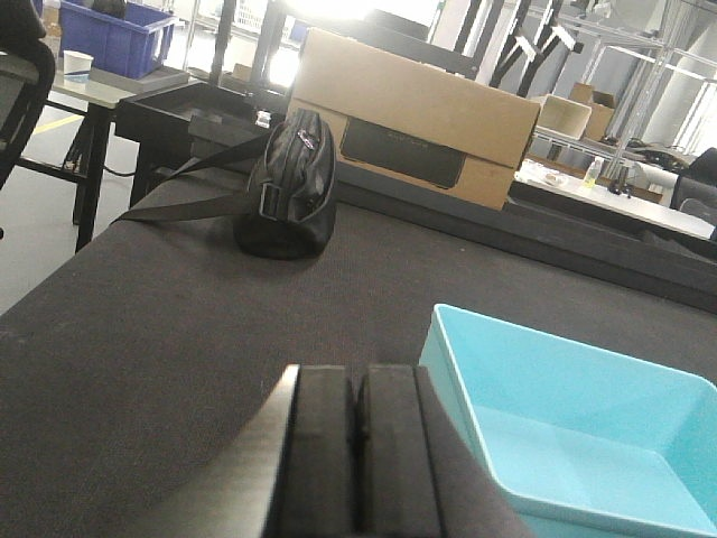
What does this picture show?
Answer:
It shows a robot gripper's view of a dark table holding a black bag and a turquoise bin, with a cluttered workspace behind.
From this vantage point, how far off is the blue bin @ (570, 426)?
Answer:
589 mm
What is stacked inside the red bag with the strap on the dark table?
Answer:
The bag with the strap is black, not red, and its contents can't be seen.
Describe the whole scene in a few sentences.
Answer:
A dark tabletop fills most of the view, with a black strapped bag near its far edge and an open turquoise bin at the lower right. Dark gripper fingers reach in from the bottom of the picture. Behind the table are a large cardboard box, more work tables with assorted items, and a blue crate in a brightly lit workspace.
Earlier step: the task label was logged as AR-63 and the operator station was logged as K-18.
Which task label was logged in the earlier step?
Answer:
The task label was logged as AR-63.
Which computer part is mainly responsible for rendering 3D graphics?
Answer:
The graphics processing unit (GPU)
